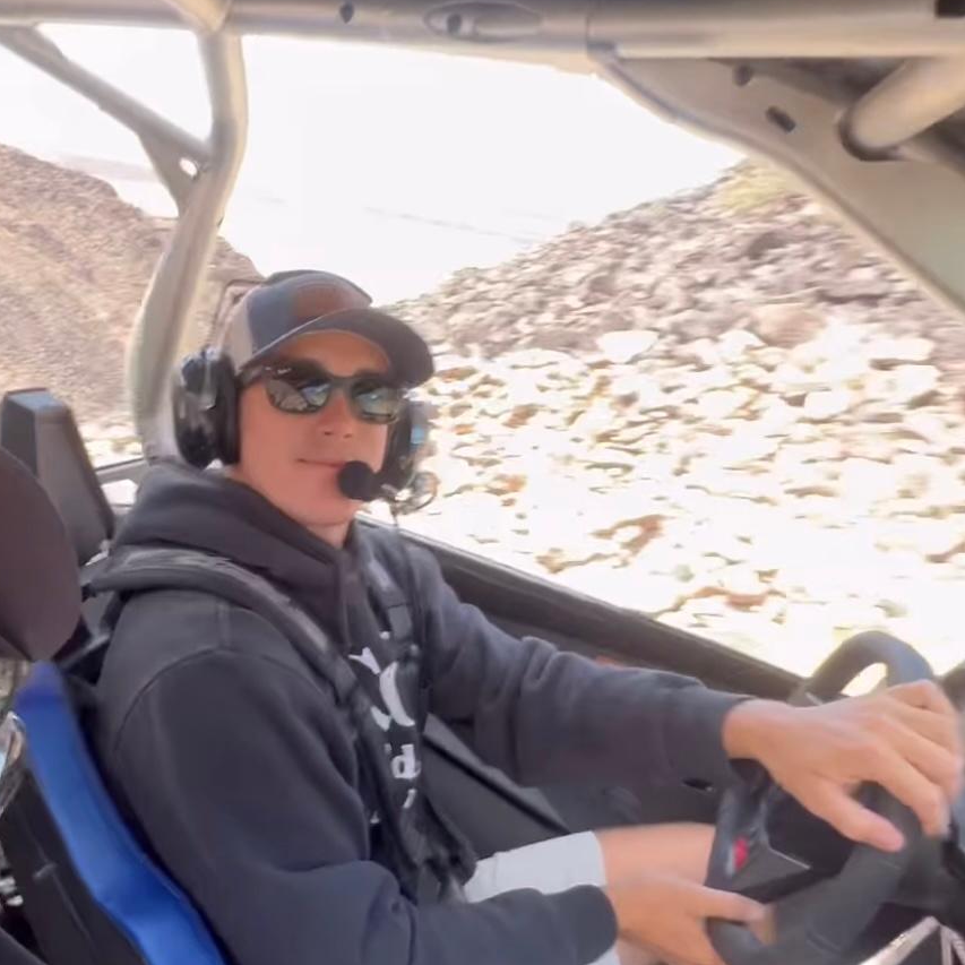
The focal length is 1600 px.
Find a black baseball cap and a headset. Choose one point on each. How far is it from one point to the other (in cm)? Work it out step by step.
Black baseball cap: pixel (321, 313), depth ≈ 141.2 cm
Headset: pixel (224, 429), depth ≈ 137.8 cm
Difference across the image ≈ 13.2 cm
Depth difference = 141.2 - 137.8 = 3.4 cm
Distance = √(difference across the image² + depth difference²) = √(13.2² + 3.4²) = 13.6 cm
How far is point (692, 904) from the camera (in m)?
1.29
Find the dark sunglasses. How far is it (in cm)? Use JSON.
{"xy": [324, 387], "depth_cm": 138.0}
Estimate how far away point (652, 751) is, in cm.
147.3
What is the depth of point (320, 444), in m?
1.37
